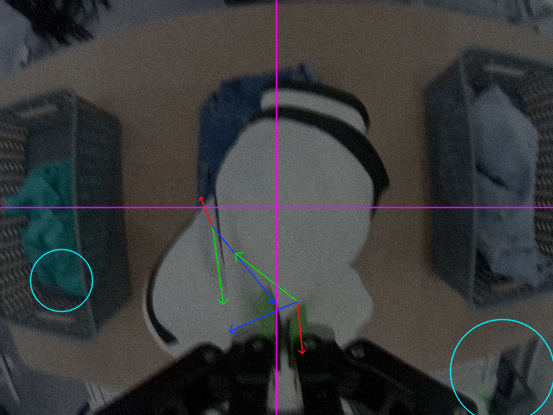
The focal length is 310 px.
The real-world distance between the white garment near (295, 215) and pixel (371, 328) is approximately 35.6 centimetres.
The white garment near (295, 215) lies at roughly 14.6 centimetres from the camera.
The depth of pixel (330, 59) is 39.4 centimetres.
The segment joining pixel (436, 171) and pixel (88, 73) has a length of 54.1 centimetres.
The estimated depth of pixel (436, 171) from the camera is 38.0 centimetres.
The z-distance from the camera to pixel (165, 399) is 7.7 centimetres.
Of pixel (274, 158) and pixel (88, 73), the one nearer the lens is pixel (274, 158).
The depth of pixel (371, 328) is 42.7 centimetres.
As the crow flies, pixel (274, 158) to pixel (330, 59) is 31.1 centimetres.
